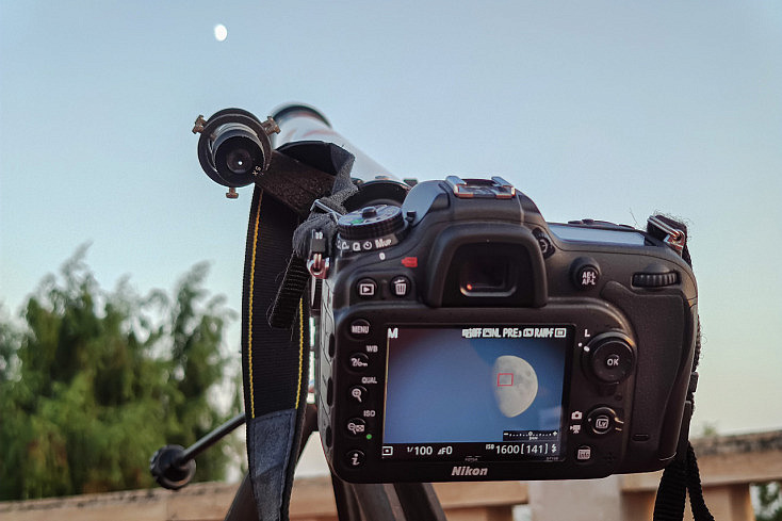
Q1. How long is the camera mode dial @ (370, 228) physically? No need to be exact.
A1. 24 mm.

Q2. For my lab report, what is the width of the nikon dslr camera? No need to be exact.
A2. 133 mm.

Q3. What is the distance between the camera and the telescope tube? No need to be exact.
A3. 678 mm.

Q4. What width must the gripper clear to close on the multi selector dial @ (611, 357)? No need to be exact.
A4. 18 mm.

